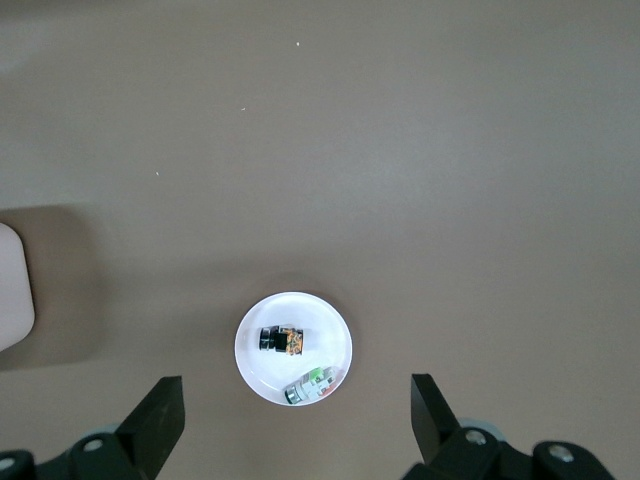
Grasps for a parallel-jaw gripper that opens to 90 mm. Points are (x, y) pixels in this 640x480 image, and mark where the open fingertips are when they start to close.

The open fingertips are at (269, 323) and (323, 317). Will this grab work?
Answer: No

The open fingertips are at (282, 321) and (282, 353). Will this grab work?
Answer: Yes

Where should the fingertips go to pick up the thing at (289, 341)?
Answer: [[255, 337], [310, 341]]

